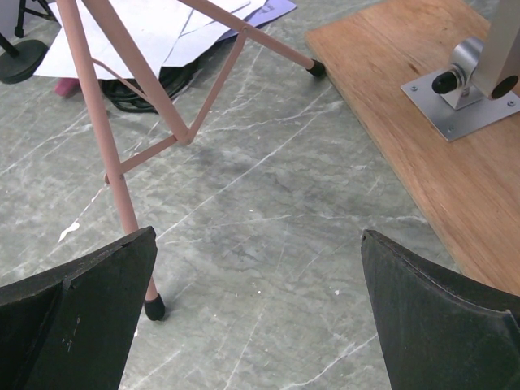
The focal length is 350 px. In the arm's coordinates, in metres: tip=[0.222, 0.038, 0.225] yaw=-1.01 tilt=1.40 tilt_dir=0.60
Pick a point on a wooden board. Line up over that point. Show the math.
Wooden board: at (505, 186)
Going straight down, the gripper lands at: (314, 327)
Gap right in the image ≈ 0.201 m
Gap up in the image ≈ 0.125 m
Image right, in the arm's axes = (cos(yaw), sin(yaw)) = (cos(-1.01), sin(-1.01)) = (0.532, -0.847)
Image up, in the arm's axes = (-sin(yaw), cos(yaw)) = (0.847, 0.532)
Move = gap right × image right + gap up × image up = 0.201 × (0.532, -0.847) + 0.125 × (0.847, 0.532) = (0.213, -0.104) m
Goal = tip + move = (0.222, 0.038) + (0.213, -0.104) = (0.435, -0.066) m
Length of the move = √(0.213² + (-0.104)²) = 0.237 m
Lined up before the move (within 0.02 m)? 0.237 ≥ 0.02, so no
